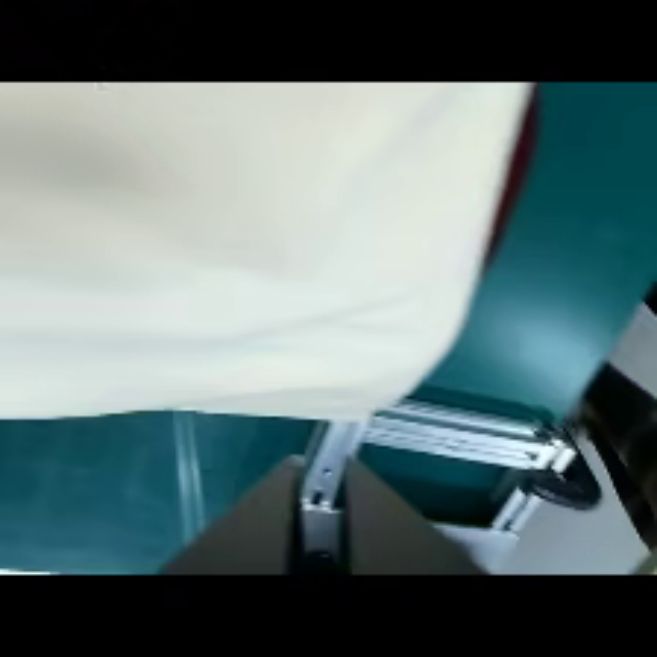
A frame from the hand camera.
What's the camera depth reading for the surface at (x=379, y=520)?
approximately 12.6cm
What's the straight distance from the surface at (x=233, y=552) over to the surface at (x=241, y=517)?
approximately 1.4cm
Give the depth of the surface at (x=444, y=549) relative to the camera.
approximately 11.6cm
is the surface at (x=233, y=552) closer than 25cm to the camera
yes
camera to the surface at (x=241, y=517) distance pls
approximately 12.7cm
